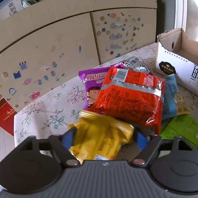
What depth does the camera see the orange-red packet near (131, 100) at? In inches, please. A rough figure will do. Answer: I'd estimate 6 in.
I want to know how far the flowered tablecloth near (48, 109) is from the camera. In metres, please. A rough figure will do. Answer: 0.22 m, roughly.
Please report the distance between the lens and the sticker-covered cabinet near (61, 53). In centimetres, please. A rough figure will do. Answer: The sticker-covered cabinet near (61, 53) sits about 23 cm away.
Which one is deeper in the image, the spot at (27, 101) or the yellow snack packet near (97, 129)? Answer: It would be the spot at (27, 101).
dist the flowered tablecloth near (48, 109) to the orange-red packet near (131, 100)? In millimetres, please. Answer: Just about 172 mm.
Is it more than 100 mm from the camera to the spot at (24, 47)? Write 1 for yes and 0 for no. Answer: 1
